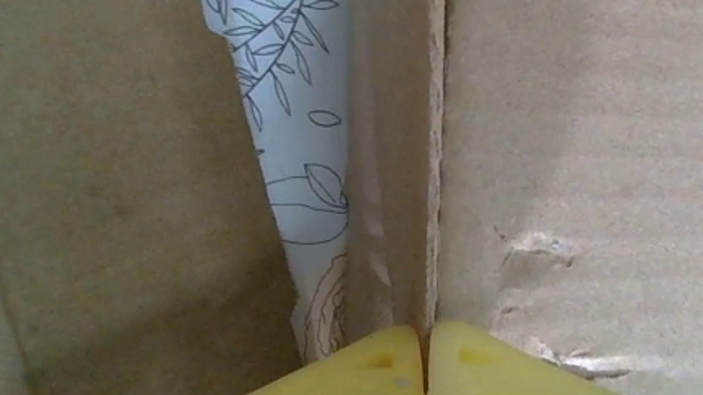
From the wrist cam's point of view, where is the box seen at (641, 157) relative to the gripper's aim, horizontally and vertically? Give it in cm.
right by 3.9 cm and up by 1.7 cm
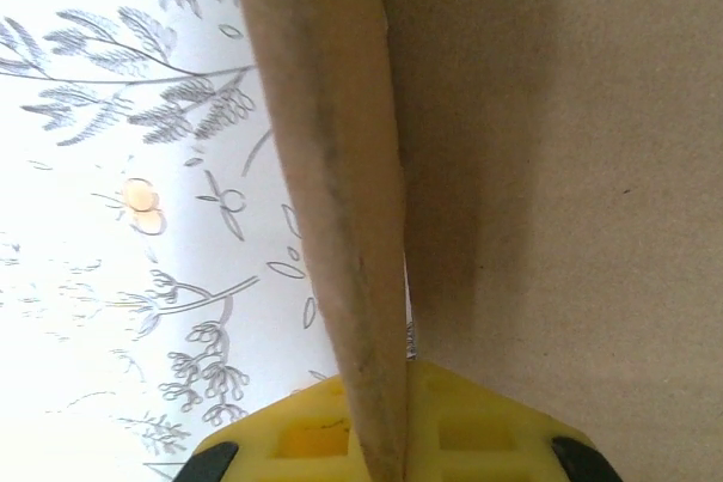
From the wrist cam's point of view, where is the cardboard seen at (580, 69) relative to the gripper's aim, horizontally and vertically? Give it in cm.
right by 4.0 cm and up by 5.7 cm
